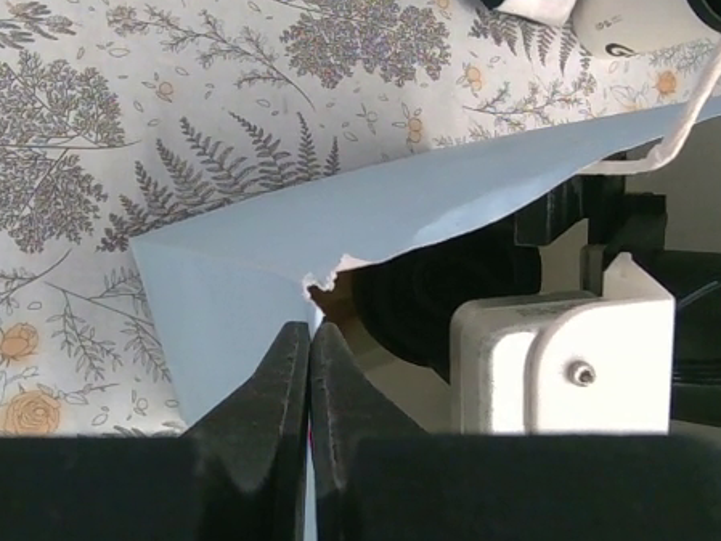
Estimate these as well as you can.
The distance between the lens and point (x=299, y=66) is 16.7 inches.
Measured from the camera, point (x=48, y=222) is 14.3 inches away.
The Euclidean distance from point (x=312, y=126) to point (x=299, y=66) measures 1.5 inches.
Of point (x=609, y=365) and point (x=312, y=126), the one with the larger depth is point (x=312, y=126).
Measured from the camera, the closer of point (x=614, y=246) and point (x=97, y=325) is point (x=614, y=246).
